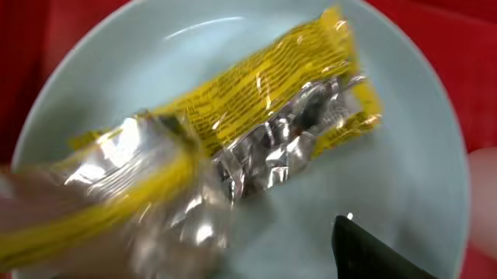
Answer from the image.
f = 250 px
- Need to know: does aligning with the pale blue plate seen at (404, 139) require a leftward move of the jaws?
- no
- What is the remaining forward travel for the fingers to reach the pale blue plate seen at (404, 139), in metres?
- 0.045 m along the approach axis.
